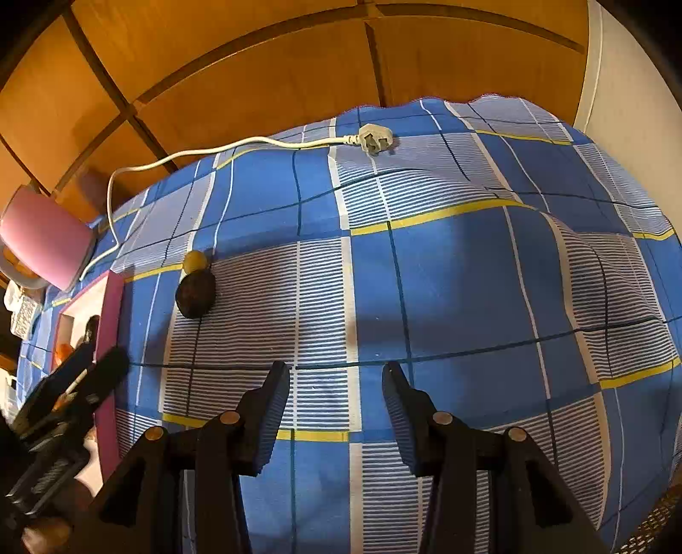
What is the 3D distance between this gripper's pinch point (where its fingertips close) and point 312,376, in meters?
0.046

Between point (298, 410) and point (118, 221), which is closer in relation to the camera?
point (298, 410)

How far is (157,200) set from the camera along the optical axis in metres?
0.333

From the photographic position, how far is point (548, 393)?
0.123m

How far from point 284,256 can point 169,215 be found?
22.0cm

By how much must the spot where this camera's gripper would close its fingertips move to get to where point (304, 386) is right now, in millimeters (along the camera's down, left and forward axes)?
(22, 21, 37)

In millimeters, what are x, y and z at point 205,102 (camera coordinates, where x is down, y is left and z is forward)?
(-291, 193, 273)

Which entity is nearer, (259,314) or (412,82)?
(259,314)

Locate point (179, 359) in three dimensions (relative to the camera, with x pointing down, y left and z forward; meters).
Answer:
(0.055, 0.138, 0.198)

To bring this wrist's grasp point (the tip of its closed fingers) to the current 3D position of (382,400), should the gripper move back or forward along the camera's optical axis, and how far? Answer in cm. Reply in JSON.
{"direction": "forward", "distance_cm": 2.2}

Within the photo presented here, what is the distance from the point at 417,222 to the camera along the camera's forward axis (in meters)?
0.196

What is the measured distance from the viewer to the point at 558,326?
0.140m

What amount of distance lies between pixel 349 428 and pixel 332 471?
0.031 meters

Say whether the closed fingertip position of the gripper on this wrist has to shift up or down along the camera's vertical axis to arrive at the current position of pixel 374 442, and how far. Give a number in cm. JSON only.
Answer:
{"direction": "down", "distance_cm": 5.1}

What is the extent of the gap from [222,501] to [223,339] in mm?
168

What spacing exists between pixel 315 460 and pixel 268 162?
0.289 metres

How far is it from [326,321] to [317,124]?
292 mm

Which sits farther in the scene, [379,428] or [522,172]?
[522,172]

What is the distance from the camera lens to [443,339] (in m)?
0.159

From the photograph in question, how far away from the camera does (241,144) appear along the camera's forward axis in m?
0.304

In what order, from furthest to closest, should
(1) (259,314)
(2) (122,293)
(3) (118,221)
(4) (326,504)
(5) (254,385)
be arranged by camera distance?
(3) (118,221)
(2) (122,293)
(1) (259,314)
(5) (254,385)
(4) (326,504)

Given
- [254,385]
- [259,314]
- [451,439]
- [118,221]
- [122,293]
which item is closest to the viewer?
[451,439]

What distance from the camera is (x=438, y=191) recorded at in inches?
7.31

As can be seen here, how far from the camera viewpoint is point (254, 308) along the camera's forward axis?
20.3 cm

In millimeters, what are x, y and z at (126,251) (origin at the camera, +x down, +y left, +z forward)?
(-68, 310, 294)

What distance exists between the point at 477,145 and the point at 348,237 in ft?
0.641

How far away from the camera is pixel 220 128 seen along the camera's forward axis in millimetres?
320
